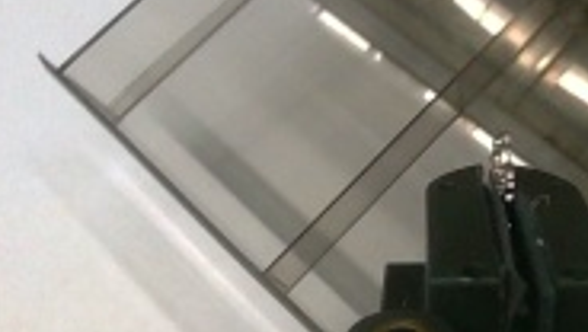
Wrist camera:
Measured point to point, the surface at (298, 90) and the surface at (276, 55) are 0.017 meters apart.
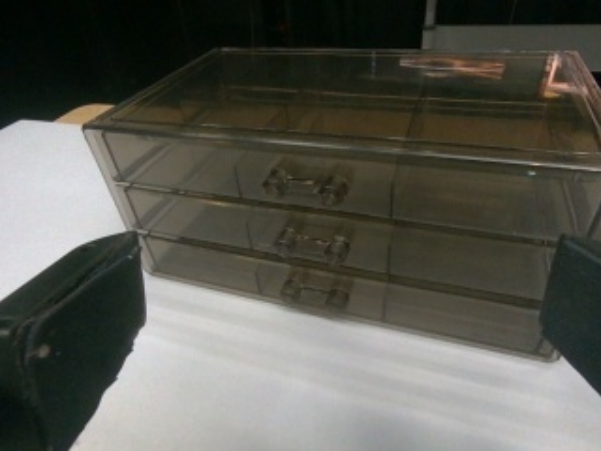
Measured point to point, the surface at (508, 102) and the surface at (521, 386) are 0.159 meters apart.
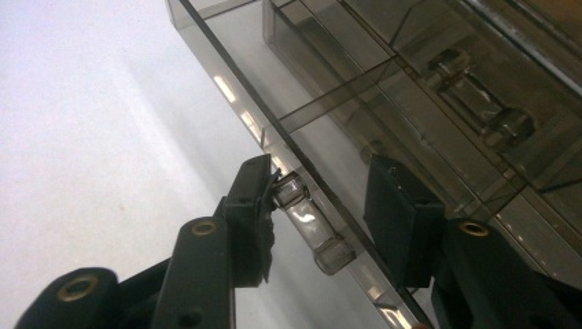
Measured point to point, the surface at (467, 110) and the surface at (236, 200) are 0.075 meters apart.
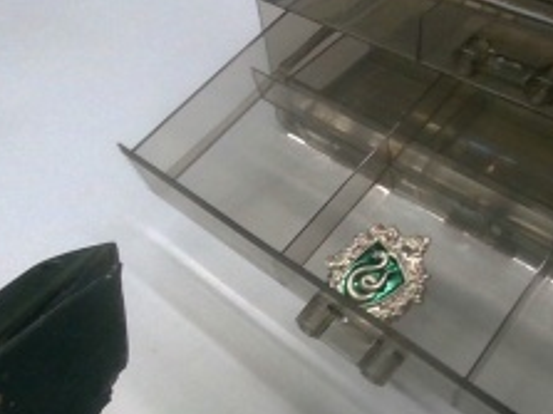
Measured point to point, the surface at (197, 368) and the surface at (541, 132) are 0.151 meters apart.
